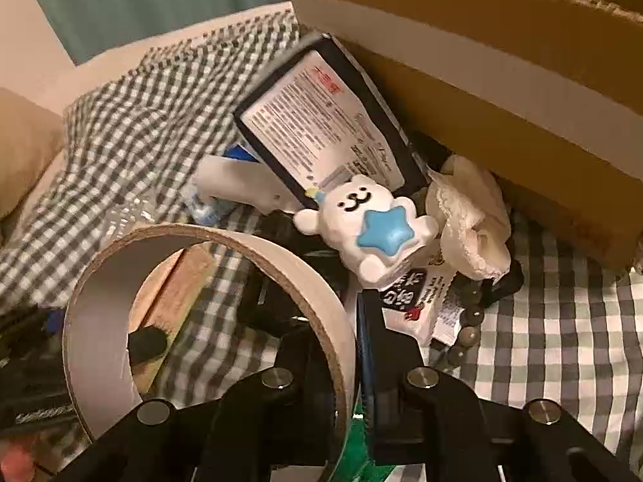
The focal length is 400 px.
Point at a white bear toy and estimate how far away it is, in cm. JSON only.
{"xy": [371, 229], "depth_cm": 19.9}
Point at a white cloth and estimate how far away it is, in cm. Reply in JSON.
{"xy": [474, 216], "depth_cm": 18.8}
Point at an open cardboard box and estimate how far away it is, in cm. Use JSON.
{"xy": [506, 68], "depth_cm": 15.7}
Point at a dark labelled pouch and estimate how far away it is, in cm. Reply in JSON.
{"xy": [326, 113], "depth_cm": 24.7}
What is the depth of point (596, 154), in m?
0.146
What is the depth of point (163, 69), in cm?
49.4
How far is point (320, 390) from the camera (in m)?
0.084
